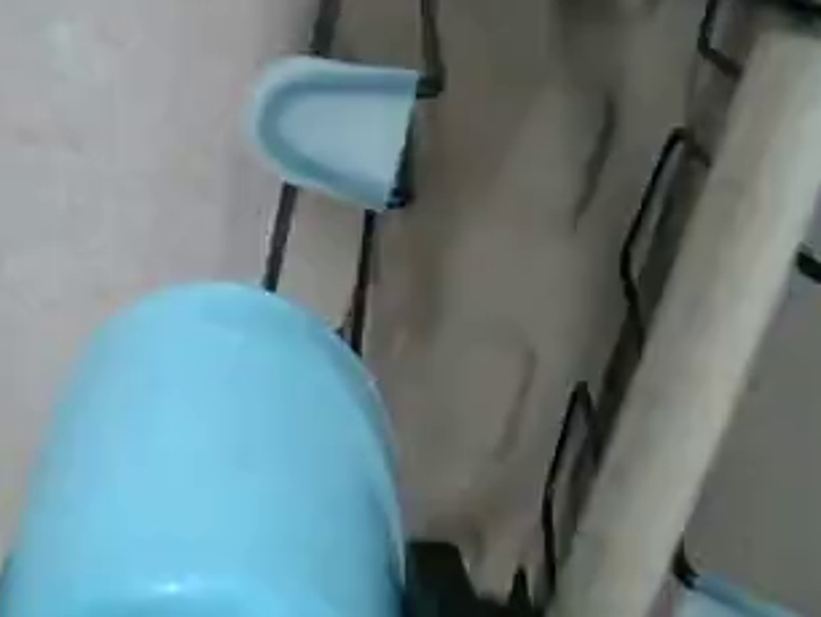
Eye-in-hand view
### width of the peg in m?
0.024 m or so.

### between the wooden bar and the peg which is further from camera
My answer is the peg.

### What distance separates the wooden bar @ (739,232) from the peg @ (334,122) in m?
Roughly 0.057 m in a straight line.

